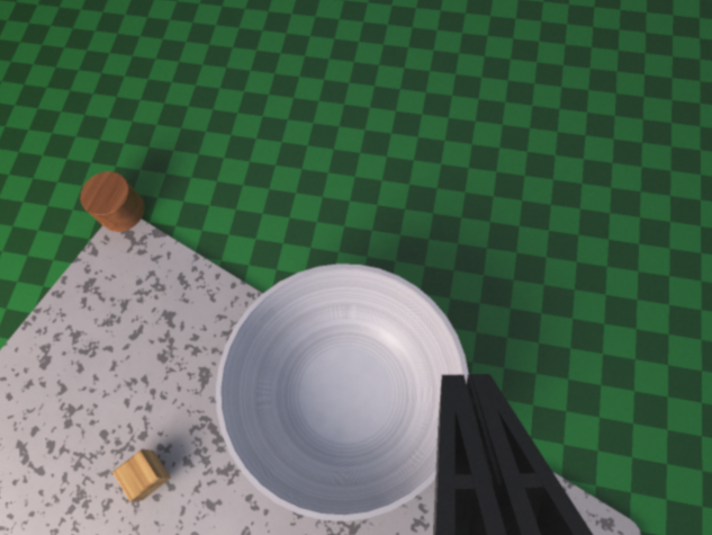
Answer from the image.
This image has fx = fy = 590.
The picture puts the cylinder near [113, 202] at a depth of 15.9 inches.
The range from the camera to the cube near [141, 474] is 13.7 inches.
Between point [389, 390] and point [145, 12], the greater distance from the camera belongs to point [145, 12].
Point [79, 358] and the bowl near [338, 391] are 7.0 inches apart.
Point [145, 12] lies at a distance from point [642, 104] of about 16.2 inches.
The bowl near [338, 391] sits 14.8 inches from the camera.
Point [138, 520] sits 14.1 inches from the camera.
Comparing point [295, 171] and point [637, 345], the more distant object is point [295, 171].
